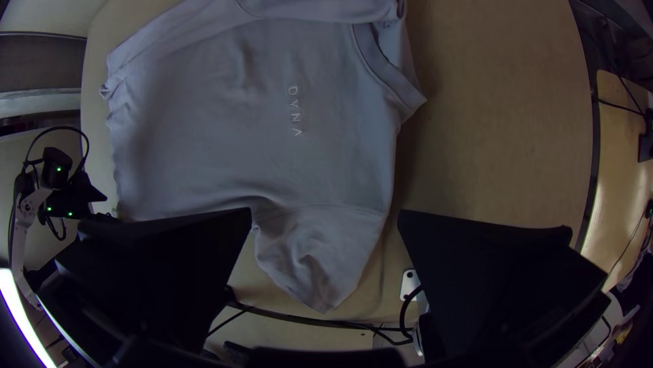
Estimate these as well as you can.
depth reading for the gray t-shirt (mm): 259
